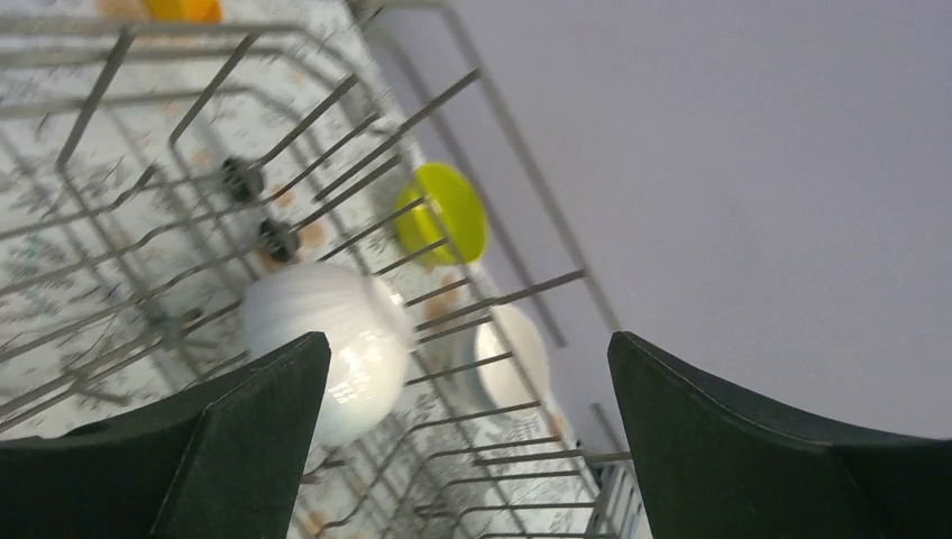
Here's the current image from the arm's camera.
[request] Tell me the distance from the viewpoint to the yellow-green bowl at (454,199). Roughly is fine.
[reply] 55 cm from the camera.
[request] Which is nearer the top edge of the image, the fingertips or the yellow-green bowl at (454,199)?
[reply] The yellow-green bowl at (454,199) is closer to the top edge than the fingertips.
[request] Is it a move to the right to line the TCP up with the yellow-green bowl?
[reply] no
